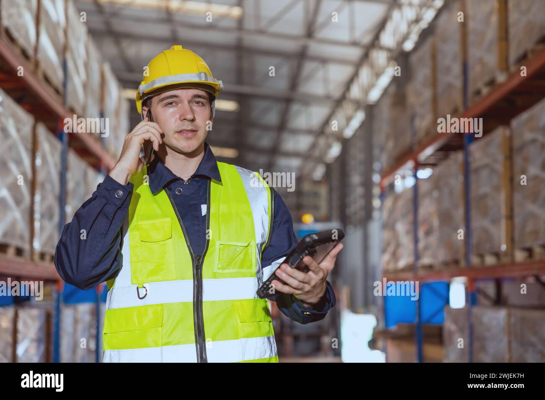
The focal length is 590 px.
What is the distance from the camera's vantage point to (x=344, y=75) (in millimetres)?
17281

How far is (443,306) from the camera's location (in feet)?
30.9

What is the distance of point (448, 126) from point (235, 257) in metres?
5.11

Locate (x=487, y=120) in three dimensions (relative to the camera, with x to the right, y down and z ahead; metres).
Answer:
(2.41, -0.89, 6.61)

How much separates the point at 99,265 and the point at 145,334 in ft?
0.96

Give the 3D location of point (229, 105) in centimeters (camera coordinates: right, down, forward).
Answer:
(-151, -337, 2098)

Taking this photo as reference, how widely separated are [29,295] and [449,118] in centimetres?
519

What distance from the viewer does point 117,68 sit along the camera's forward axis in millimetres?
18422

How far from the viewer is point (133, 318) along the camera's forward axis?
2098 mm

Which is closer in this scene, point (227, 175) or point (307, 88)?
point (227, 175)

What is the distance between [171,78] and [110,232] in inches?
28.5

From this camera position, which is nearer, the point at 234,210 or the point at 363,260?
the point at 234,210

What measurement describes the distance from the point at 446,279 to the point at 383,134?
3415 millimetres

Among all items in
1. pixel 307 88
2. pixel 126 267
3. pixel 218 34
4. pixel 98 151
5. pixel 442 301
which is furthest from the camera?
pixel 307 88

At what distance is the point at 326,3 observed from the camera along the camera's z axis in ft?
43.3

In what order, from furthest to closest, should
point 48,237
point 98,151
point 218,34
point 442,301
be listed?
point 218,34 > point 442,301 > point 98,151 > point 48,237

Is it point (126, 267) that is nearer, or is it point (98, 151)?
point (126, 267)

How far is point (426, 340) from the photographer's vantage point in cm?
886

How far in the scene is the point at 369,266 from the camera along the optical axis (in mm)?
20078

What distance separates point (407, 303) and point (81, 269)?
9539mm

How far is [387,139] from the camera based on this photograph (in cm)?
963

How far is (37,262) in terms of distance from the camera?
4.84m

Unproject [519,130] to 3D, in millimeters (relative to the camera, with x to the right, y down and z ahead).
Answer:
(2091, -591, 5000)
